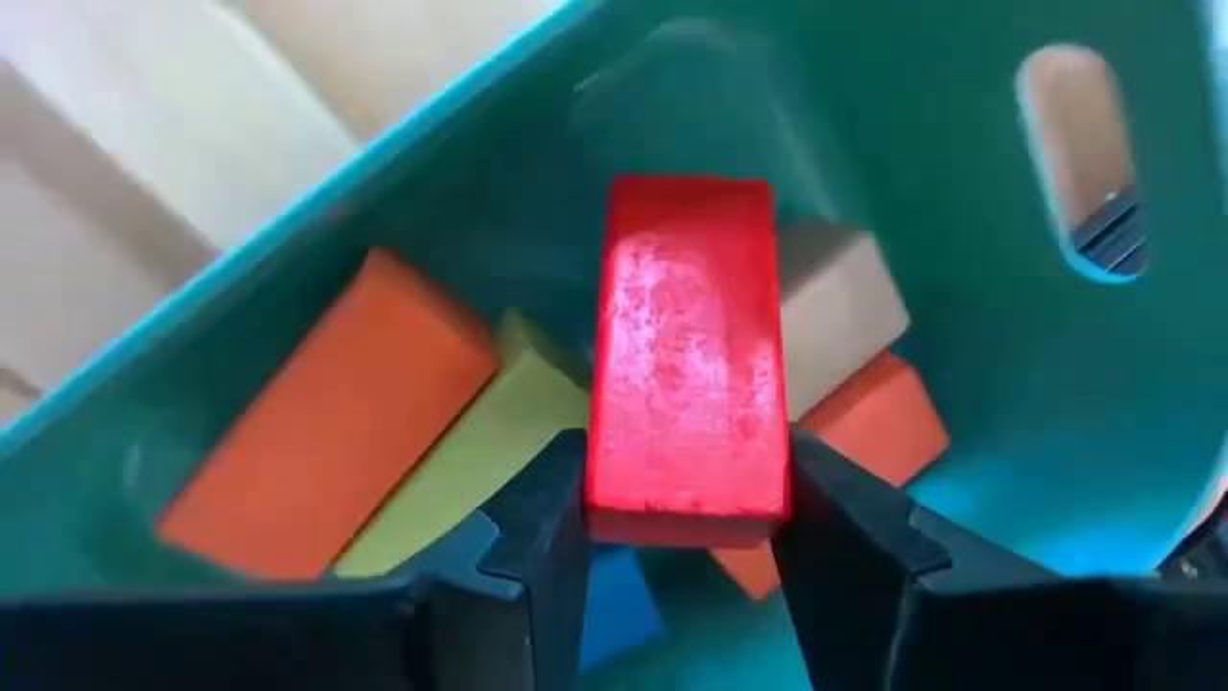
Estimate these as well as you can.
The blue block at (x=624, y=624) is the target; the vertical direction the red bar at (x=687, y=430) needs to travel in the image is down.
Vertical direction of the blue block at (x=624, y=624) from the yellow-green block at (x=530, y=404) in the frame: down
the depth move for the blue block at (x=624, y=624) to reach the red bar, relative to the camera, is closer
